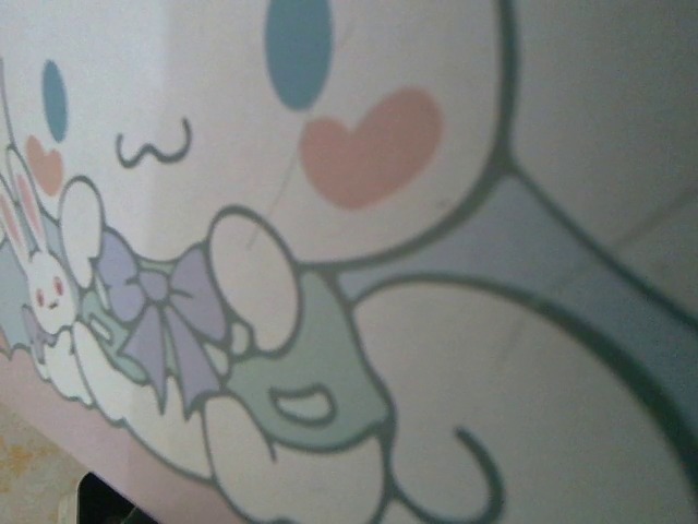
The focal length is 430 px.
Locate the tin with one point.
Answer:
(436, 328)

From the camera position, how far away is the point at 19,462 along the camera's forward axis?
0.47 meters

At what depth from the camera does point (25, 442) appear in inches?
18.89
